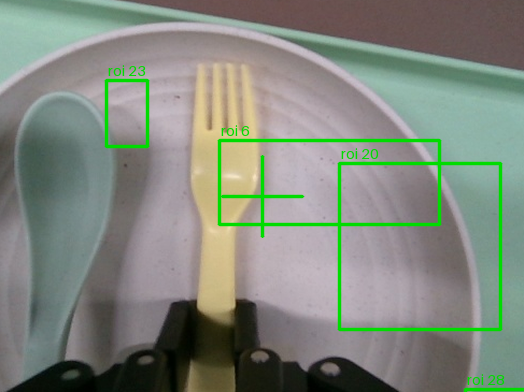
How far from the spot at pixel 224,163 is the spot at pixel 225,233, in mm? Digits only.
26

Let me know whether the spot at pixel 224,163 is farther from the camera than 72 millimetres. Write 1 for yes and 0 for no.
1

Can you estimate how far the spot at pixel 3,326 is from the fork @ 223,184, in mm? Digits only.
101

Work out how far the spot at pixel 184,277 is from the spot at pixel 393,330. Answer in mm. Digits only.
83

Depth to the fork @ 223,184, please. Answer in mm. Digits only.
155

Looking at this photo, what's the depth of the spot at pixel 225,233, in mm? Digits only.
155

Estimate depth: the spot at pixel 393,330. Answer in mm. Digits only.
166

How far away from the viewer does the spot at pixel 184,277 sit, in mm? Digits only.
163

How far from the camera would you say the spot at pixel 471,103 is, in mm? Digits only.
166

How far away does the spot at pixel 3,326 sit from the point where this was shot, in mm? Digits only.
157

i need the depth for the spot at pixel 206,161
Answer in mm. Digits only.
154

